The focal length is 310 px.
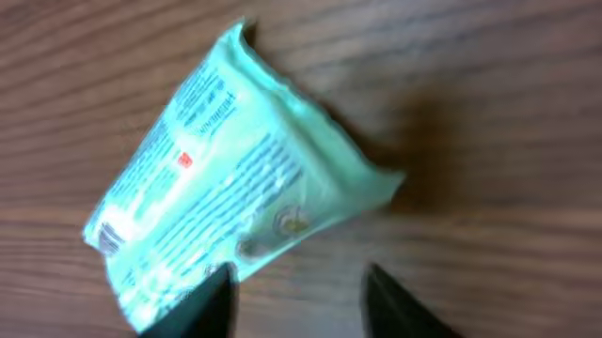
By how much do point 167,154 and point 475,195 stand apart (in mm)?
109

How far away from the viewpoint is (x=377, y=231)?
0.388 ft

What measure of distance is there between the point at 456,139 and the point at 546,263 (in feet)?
0.18

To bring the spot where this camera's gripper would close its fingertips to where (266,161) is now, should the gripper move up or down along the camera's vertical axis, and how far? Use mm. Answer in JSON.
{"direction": "up", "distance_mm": 37}

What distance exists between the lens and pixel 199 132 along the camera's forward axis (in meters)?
0.10

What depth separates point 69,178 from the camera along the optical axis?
151 millimetres

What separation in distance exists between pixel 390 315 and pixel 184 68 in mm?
114

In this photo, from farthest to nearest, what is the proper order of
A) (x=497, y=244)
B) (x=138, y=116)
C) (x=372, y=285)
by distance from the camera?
(x=138, y=116), (x=497, y=244), (x=372, y=285)

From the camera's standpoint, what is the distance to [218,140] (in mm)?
101

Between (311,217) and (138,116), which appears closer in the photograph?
(311,217)

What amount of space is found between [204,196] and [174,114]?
32mm

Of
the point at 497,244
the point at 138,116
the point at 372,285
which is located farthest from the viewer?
the point at 138,116

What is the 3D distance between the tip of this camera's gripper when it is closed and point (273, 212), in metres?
0.02

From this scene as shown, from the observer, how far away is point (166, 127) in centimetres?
10.9

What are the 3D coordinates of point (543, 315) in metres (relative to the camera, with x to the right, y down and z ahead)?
(0.089, 0.054, 0.110)

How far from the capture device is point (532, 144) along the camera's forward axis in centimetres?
9.9

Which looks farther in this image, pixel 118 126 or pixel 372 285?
pixel 118 126

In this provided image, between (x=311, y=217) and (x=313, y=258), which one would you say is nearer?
(x=311, y=217)

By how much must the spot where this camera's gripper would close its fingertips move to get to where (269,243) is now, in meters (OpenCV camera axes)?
(-0.010, -0.009, 0.010)

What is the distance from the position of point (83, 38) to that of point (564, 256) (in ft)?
0.68

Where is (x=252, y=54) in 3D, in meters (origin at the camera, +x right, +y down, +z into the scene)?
(-0.017, -0.042, 0.113)

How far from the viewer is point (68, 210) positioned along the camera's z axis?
6.15 inches

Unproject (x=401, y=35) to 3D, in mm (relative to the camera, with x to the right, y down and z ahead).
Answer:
(34, -44, 102)

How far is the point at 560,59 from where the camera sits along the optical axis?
9.2cm

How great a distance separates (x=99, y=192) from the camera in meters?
0.15

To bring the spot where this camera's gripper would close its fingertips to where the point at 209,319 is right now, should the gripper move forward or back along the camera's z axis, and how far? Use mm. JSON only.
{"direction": "back", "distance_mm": 25}

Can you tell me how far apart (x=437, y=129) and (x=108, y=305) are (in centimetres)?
18.5
